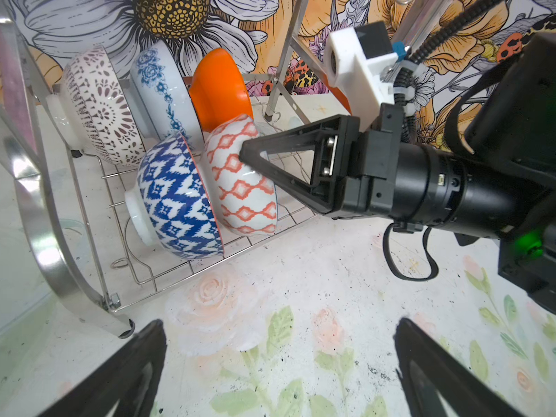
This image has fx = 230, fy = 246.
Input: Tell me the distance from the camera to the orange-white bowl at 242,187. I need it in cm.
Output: Approximately 18.7 centimeters.
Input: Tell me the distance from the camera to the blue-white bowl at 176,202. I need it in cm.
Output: Approximately 16.9 centimeters.
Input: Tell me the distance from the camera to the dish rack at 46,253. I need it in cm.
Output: Approximately 12.9 centimeters.
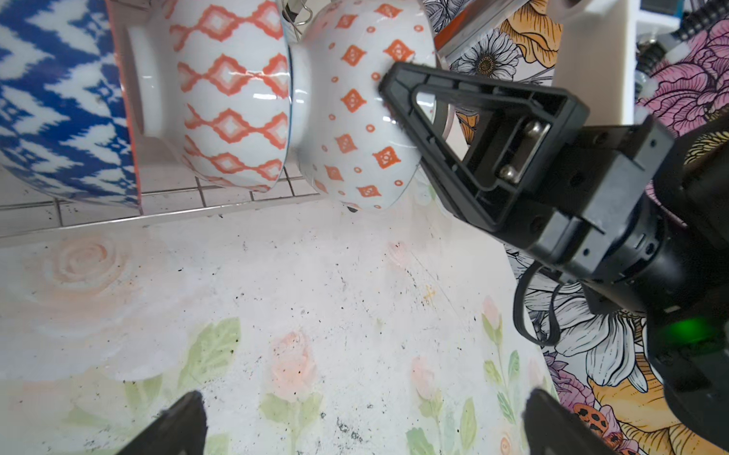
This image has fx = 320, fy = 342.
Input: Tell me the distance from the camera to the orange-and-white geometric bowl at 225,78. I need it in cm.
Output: Approximately 14.2 centimeters.
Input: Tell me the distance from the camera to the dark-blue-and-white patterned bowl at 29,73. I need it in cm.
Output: Approximately 9.8 centimeters.
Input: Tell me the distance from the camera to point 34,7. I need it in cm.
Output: Approximately 9.5 centimeters.
